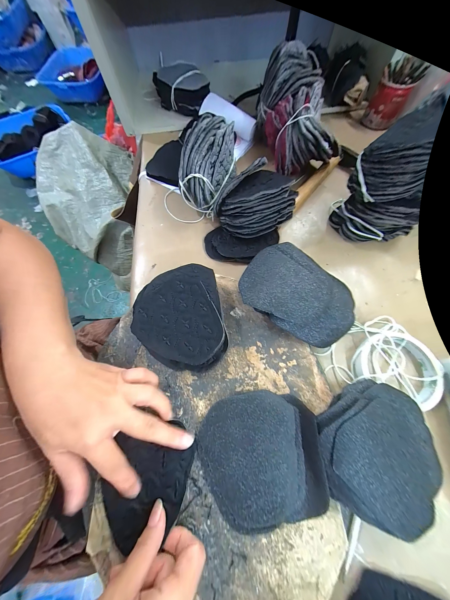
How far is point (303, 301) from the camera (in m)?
0.231
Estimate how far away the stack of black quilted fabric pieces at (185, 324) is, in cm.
24.7
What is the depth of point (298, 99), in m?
0.294
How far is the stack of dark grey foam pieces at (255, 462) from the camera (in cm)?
19.9
